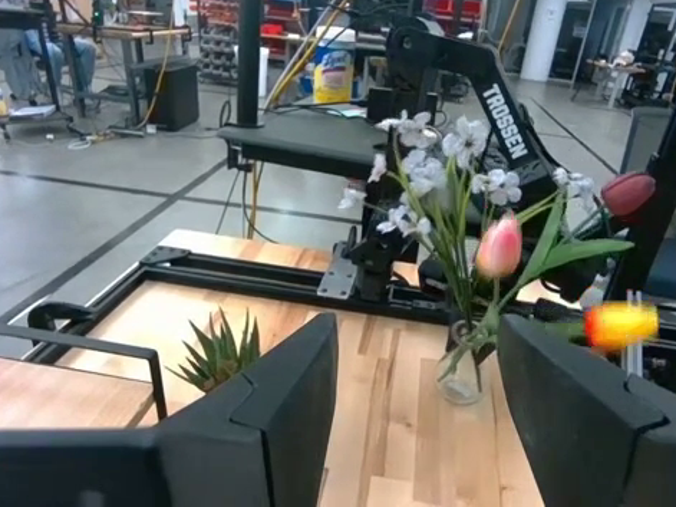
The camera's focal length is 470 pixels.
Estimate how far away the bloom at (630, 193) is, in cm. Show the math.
True size ≈ 4.8 cm
Edges: (618, 175), (639, 206)
Size in pixels = √((639 - 618)² + (206 - 175)²) = 37 px
Distance from the camera = focal length × true size / size in pixels = 470 × 4.8 / 37 = 61.0 cm
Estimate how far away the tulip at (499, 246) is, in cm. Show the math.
True size ≈ 4.1 cm
Edges: (480, 246), (521, 246)
Size in pixels = 521 - 480 = 41 px
Distance from the camera = focal length × true size / size in pixels = 470 × 4.1 / 41 = 47.0 cm
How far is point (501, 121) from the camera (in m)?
0.546
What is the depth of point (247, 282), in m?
0.763
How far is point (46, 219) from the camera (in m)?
2.575
